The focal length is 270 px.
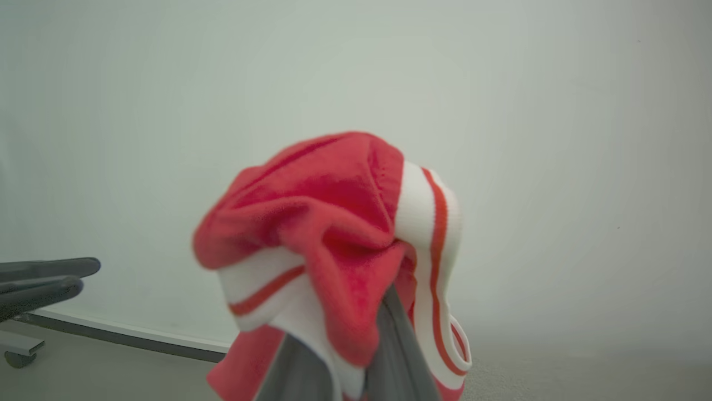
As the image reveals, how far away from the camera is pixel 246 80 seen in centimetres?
58.3

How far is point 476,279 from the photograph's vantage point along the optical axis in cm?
66.1

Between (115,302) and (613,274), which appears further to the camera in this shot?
(115,302)

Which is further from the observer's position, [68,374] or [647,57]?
[68,374]

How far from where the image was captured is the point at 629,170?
0.572m

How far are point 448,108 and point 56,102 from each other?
0.928 meters

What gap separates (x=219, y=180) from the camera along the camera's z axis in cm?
64.4

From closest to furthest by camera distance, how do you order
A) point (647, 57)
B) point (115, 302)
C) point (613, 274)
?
1. point (647, 57)
2. point (613, 274)
3. point (115, 302)

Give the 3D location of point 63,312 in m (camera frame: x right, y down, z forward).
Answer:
(-0.870, 0.270, 0.769)

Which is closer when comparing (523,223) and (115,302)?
(523,223)

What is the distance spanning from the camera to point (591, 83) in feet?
1.760

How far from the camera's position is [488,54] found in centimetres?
53.8

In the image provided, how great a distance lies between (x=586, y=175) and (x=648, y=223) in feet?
0.649

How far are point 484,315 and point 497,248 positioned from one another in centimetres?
18.0

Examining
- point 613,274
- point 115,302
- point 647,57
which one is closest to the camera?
point 647,57

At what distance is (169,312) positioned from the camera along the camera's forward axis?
0.746 m

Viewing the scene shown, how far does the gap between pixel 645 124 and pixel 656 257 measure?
1.035ft

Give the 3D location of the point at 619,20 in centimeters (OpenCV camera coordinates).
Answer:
(52.4, -39.9, 50.2)

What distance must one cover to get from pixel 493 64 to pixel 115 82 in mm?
832

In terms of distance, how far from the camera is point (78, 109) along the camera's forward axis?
625 millimetres

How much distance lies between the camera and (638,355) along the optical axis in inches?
26.59

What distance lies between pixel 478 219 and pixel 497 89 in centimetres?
27.6

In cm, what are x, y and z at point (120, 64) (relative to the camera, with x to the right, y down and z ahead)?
(-52.9, -35.4, 59.0)
